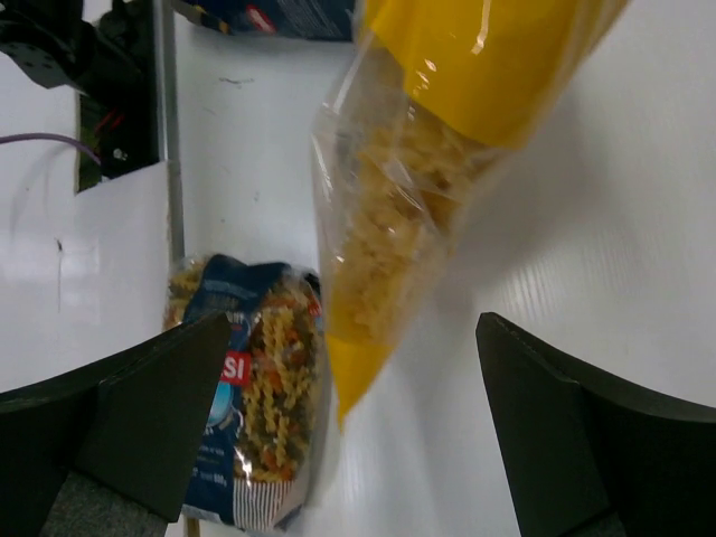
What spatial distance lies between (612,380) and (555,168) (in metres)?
0.259

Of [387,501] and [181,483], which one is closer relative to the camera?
[181,483]

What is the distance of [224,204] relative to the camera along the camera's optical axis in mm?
409

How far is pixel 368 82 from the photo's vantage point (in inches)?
6.05

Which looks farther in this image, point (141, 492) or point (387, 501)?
point (387, 501)

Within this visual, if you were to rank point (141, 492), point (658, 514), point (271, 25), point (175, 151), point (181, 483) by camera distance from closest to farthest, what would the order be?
point (658, 514)
point (141, 492)
point (181, 483)
point (271, 25)
point (175, 151)

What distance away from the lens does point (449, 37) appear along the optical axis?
0.135 m

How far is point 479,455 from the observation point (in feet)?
0.994

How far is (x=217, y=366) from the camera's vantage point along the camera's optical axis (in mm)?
142

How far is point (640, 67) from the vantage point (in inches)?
12.08

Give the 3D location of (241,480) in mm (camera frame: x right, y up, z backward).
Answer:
(-85, -145, -293)

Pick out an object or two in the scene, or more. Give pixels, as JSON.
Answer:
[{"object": "pasta-filled window", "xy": [380, 247]}]

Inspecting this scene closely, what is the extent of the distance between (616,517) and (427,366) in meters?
0.256

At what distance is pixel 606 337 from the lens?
0.946ft

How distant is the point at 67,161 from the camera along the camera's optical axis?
486 mm

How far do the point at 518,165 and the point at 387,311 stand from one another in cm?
21.1

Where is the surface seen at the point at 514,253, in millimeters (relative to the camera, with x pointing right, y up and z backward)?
(105, 9, -316)

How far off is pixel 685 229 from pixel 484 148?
0.211 metres
